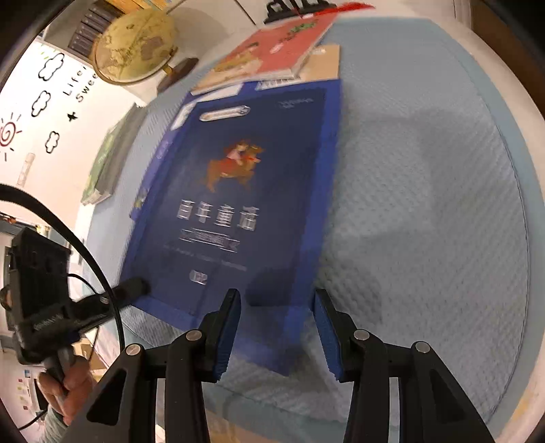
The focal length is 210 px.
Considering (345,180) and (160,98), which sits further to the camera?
(160,98)

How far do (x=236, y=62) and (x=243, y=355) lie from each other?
35.6 cm

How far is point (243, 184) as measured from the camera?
0.157 m

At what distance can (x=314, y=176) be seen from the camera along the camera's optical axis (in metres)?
0.136

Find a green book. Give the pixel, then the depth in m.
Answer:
[109,160], 0.301 m

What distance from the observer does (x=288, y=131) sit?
152 millimetres

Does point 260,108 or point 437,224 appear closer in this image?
point 437,224

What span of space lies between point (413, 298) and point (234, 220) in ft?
0.434

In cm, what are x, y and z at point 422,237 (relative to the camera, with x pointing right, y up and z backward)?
(9.0, 0.2, -10.5)

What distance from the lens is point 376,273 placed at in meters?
0.114

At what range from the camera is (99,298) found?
123 mm

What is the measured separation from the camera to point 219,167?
17.0 centimetres

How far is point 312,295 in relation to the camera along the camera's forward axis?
0.400 feet

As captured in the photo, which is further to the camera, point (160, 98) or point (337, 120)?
point (160, 98)

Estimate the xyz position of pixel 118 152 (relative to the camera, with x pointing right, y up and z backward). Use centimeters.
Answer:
(-32.5, 18.4, -32.0)

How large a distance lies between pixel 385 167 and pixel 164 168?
22.6cm

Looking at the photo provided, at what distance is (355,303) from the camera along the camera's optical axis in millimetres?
117

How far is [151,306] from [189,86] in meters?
0.359
